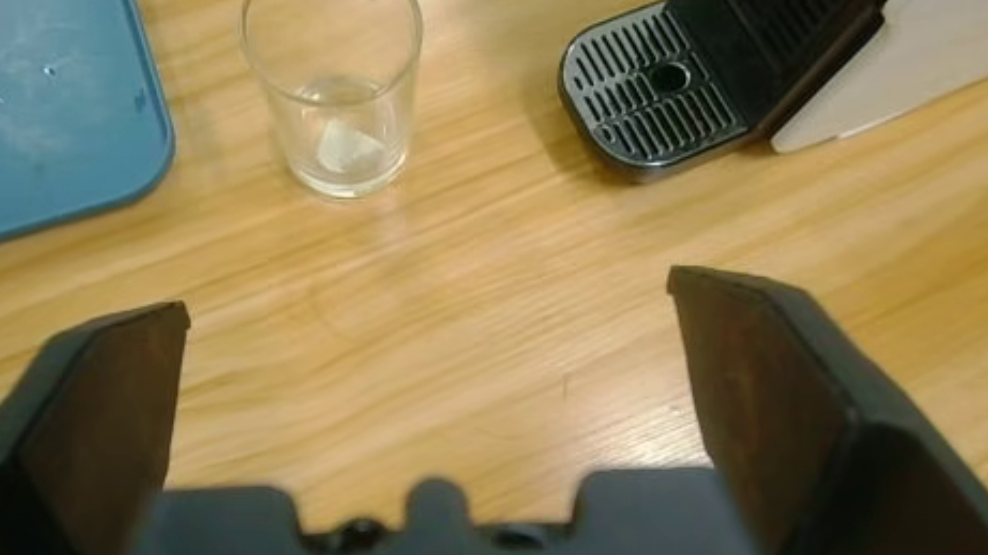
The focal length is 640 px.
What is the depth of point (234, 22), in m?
0.343
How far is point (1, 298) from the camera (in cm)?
30.3
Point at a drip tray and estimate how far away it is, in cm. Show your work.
Location: (641, 91)
Endpoints: (598, 25), (686, 162)
Size in the image = √((686 - 598)² + (162 - 25)²) = 163 px
Real size ≈ 8.4 cm
Distance = focal length · real size / size in the image = 640 · 8.4 / 163 = 33.0 cm
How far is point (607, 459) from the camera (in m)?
0.299
